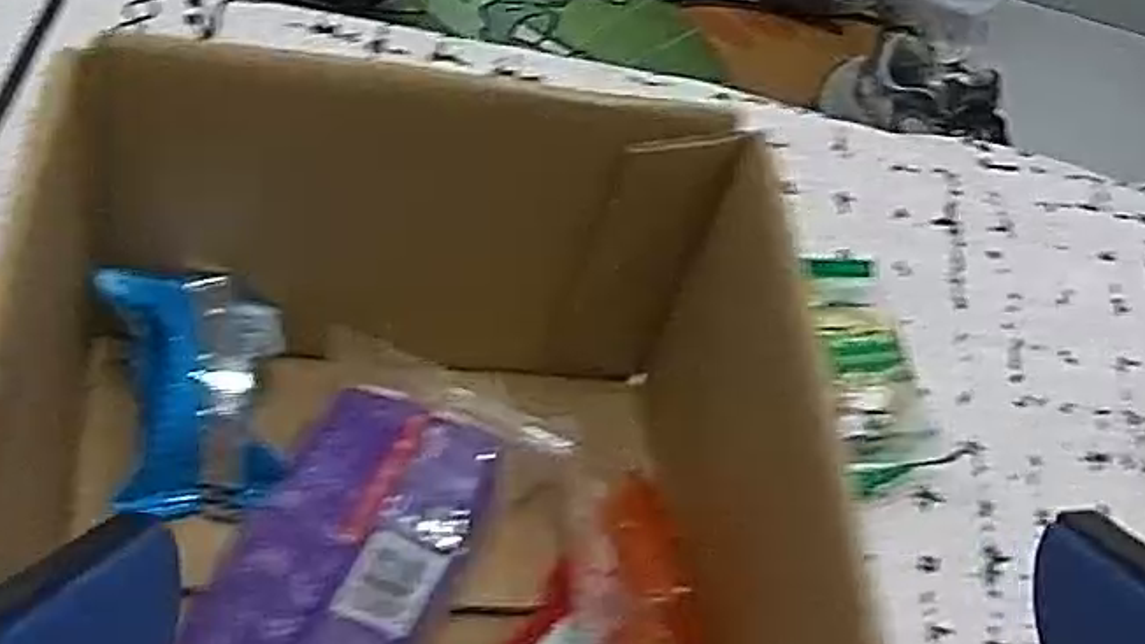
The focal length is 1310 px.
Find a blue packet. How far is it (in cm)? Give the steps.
Pixel: (201, 336)
Opposite edges: (187, 274), (187, 515)
Span in the image = 515 - 274 = 241 px
True span ≈ 5.6 cm
Distance = focal length × true span / span in the image = 1310 × 5.6 / 241 = 30.4 cm
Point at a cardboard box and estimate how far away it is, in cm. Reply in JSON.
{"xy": [601, 255], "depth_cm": 31.0}
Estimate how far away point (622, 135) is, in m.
0.290
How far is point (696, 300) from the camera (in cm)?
31.1
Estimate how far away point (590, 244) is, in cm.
30.9
